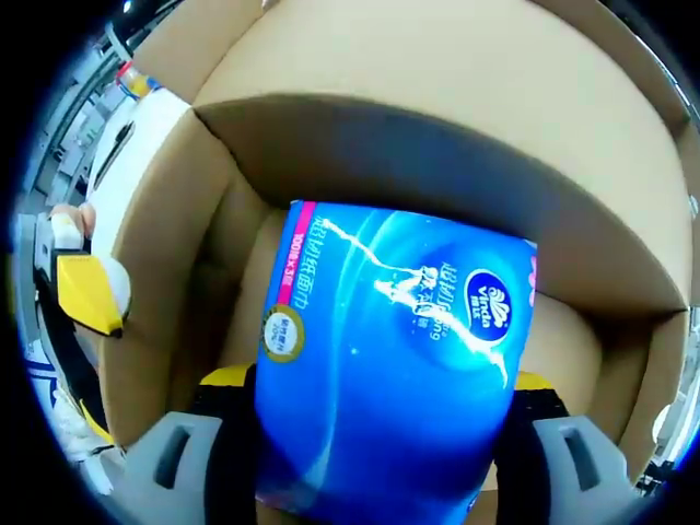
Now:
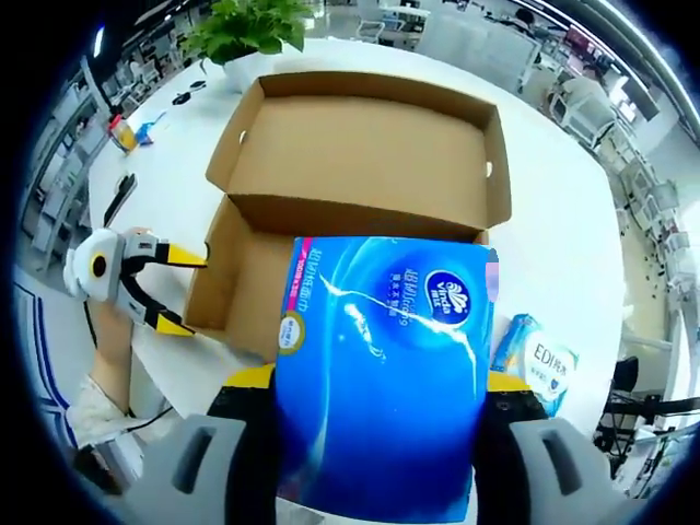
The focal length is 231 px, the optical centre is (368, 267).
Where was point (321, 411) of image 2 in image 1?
moved
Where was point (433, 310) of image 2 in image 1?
moved
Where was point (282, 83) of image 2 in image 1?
out of view
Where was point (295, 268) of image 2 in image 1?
moved
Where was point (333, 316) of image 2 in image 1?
moved
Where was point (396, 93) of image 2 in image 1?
out of view
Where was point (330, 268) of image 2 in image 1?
moved
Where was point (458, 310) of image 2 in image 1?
moved
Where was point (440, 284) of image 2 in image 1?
moved
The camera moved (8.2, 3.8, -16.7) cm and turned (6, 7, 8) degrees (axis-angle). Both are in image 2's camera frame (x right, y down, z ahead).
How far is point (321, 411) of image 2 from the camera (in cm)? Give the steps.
Match in image 1: it moved, so can't triangulate
Depth: about 6.9 cm
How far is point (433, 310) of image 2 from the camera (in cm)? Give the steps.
Match in image 1: it moved, so can't triangulate
Depth: about 8.1 cm
